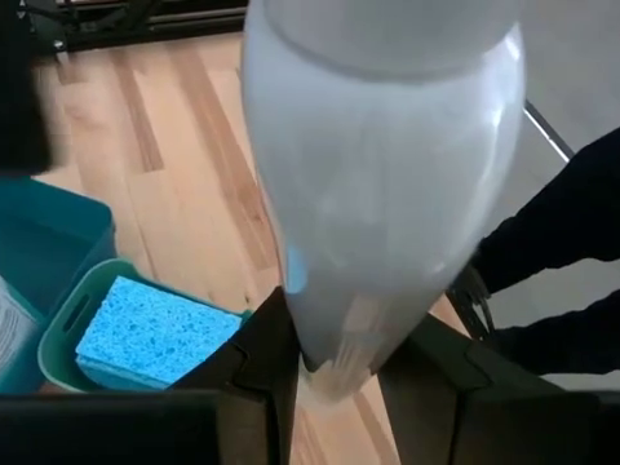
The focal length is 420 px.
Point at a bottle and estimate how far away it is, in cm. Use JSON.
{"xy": [382, 82], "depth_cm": 5.3}
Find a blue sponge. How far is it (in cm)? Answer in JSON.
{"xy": [156, 331], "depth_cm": 30.7}
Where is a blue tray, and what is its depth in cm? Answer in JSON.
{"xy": [35, 227], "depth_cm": 40.1}
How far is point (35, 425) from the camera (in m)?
0.035
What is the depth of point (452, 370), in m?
0.064
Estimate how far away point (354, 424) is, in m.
0.363
